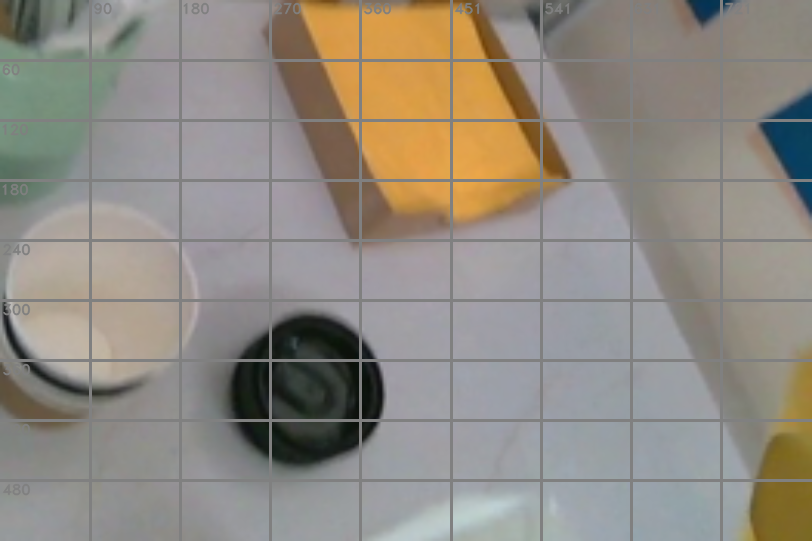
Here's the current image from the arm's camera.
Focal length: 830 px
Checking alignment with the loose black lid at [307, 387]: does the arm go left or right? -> Should be left.
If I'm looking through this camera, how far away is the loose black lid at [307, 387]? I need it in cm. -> 52 centimeters, roughly.
